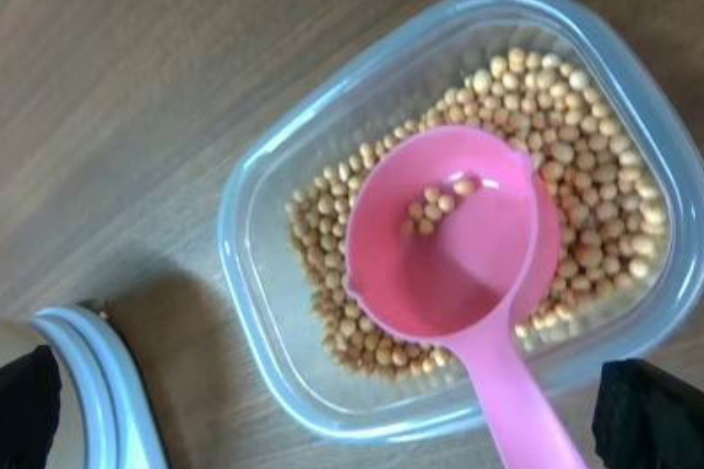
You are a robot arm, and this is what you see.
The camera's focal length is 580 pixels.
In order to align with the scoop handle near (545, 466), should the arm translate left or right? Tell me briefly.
Right, that's it.
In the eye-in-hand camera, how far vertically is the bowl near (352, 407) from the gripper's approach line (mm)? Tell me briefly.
88 millimetres down relative to the gripper axis.
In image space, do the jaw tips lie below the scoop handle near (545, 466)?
No.
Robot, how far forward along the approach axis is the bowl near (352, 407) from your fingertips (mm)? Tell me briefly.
Approx. 78 millimetres.
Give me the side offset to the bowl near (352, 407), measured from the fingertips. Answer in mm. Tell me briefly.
Looks like 5 millimetres right.
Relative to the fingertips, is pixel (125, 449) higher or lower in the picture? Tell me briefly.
In the picture, pixel (125, 449) appears lower than the fingertips.
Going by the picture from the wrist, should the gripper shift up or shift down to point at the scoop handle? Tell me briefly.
Down, as the camera sees it.
